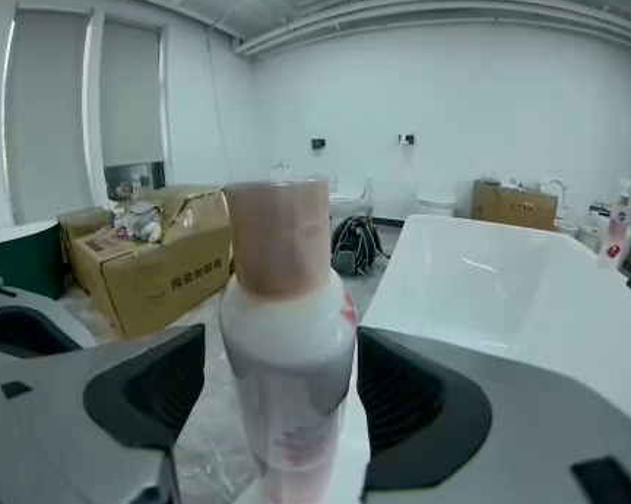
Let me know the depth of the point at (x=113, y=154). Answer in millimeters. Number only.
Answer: 1548
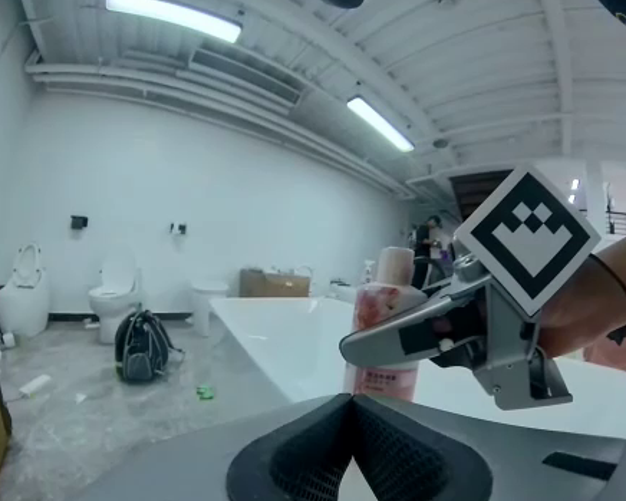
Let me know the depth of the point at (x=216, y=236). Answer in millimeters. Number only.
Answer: 2706
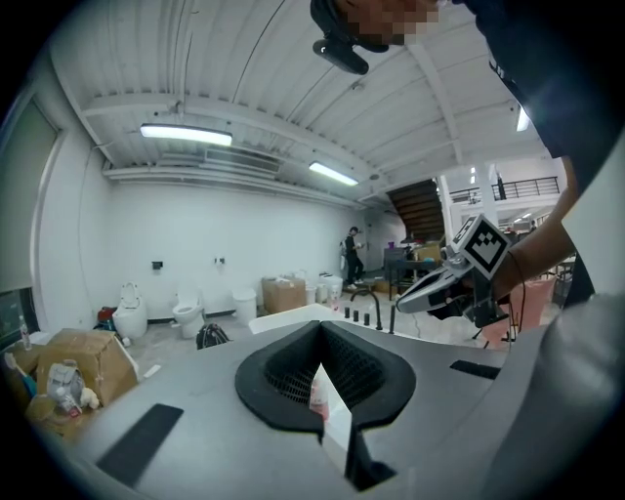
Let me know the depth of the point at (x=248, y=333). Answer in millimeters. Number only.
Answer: 1919
